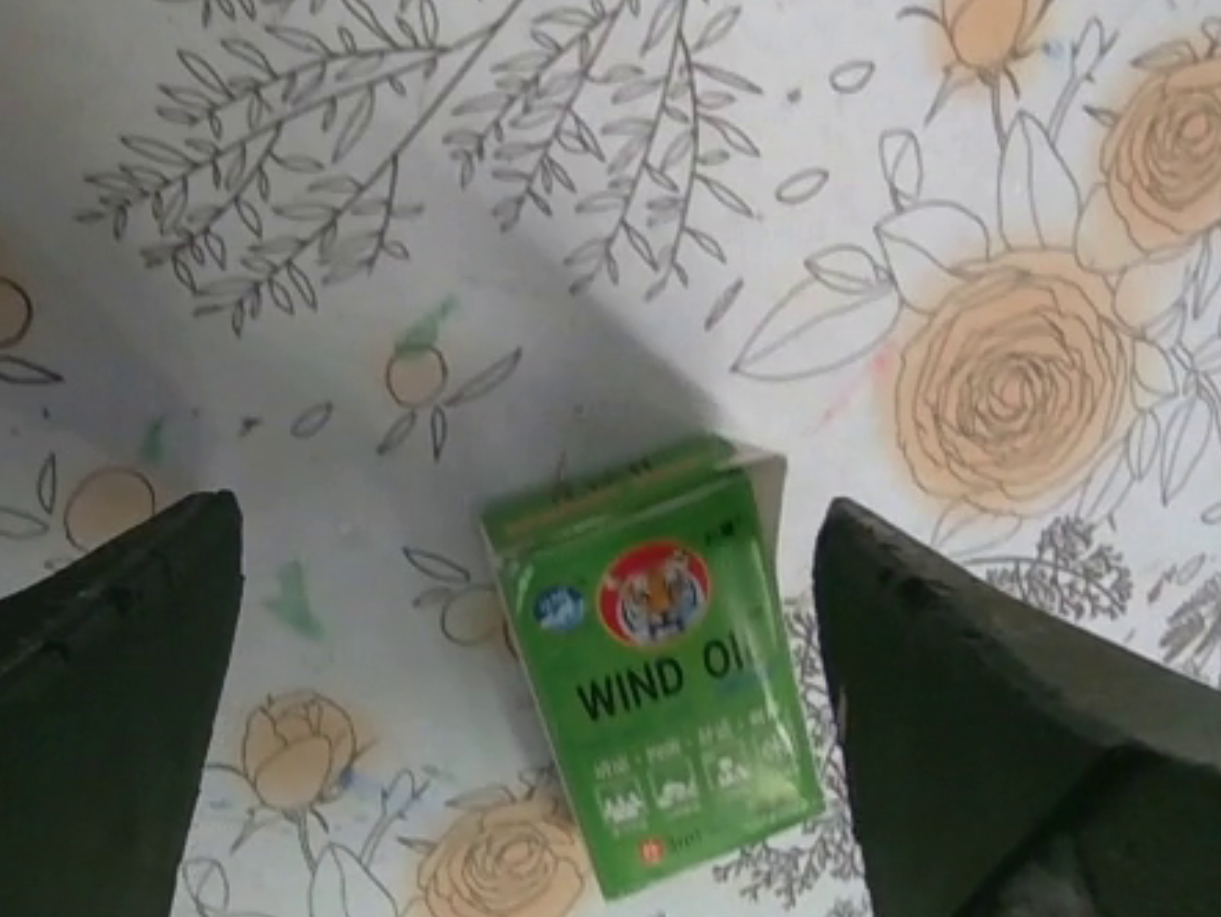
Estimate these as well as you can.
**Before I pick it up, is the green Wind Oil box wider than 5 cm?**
no

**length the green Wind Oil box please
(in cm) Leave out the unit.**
5.7

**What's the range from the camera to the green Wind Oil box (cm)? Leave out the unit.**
15.1

